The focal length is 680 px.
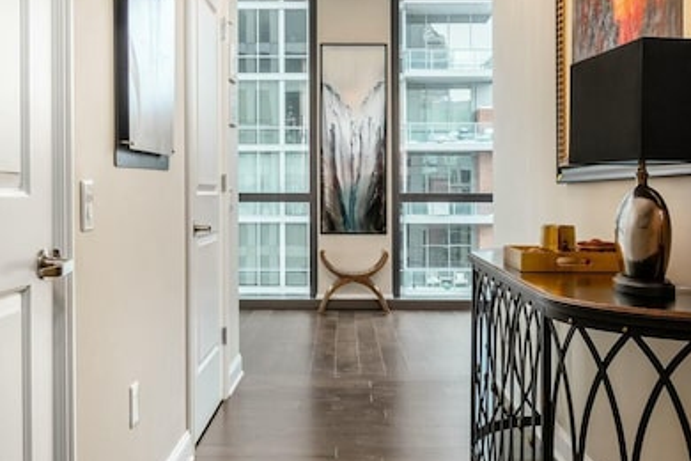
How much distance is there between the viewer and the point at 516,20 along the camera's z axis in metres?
3.19

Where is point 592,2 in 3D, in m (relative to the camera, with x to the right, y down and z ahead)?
(0.81, -0.75, 2.19)

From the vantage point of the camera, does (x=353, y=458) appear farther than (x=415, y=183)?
No

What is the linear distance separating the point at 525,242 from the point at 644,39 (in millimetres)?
1892

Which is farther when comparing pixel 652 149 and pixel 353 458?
pixel 353 458

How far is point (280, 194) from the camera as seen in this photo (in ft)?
20.5

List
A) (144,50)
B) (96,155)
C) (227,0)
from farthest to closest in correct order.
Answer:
(227,0) > (144,50) > (96,155)

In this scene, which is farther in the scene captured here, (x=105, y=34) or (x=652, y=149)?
(x=105, y=34)

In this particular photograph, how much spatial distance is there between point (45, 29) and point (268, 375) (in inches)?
112

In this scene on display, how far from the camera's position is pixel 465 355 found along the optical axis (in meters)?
4.40

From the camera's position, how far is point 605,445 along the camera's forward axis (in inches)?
89.7

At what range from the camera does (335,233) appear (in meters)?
6.11

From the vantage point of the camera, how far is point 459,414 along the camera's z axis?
3.28 m

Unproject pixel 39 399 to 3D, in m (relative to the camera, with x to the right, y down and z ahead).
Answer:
(-0.64, 0.35, 1.45)

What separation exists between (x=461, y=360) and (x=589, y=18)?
2.56 metres

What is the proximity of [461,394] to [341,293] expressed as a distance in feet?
8.67

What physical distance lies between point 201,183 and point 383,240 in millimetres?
3236

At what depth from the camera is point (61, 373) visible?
1.53 metres

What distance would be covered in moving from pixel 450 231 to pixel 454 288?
1.70ft

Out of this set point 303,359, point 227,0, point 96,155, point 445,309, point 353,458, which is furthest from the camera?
point 445,309

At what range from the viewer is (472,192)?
20.2ft

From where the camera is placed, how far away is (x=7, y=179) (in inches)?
51.0

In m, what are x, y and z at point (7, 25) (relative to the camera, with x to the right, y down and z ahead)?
(-0.64, -0.39, 1.27)
